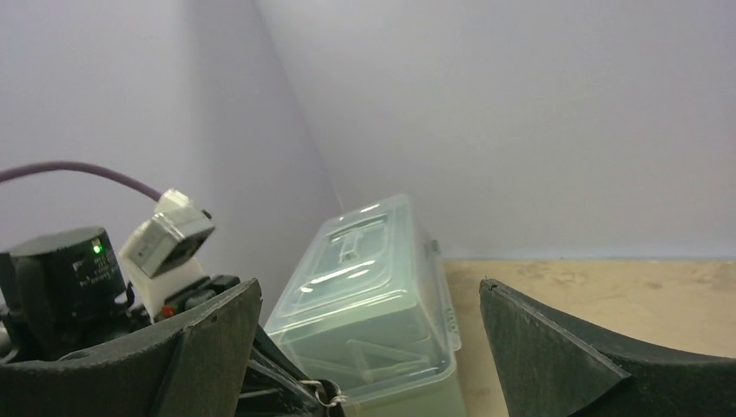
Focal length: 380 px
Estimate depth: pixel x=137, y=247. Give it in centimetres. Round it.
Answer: 24 centimetres from the camera.
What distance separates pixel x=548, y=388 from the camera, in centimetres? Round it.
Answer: That's 9 centimetres.
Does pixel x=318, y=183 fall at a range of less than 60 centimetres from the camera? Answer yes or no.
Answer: no
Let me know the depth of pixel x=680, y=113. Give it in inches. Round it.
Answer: 21 inches from the camera.
